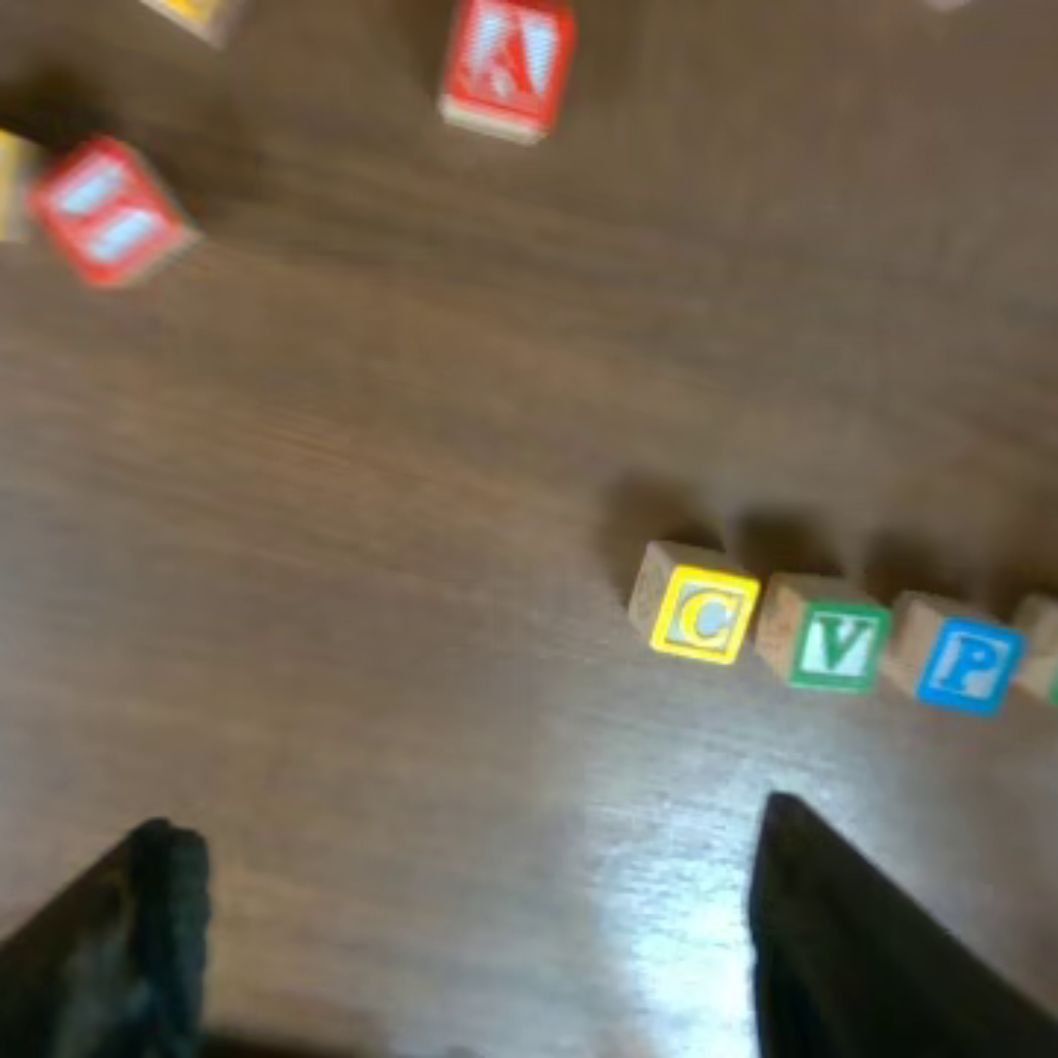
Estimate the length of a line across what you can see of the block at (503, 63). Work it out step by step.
True span ≈ 3.2 cm
Edges: (449, 52), (564, 77)
Apparent span = sqrt((564 - 449)^2 + (77 - 52)^2) = 118 px
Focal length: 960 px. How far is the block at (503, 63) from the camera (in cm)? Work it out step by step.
Depth = focal length * true span / apparent span = 960 * 3.2 / 118 = 26.0 cm
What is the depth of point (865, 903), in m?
0.086
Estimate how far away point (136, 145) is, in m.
0.285
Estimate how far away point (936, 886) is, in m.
0.078
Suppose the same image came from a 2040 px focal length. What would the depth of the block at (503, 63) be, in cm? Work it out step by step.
Depth = focal length * true span / apparent span = 2040 * 3.2 / 118 = 55.3 cm
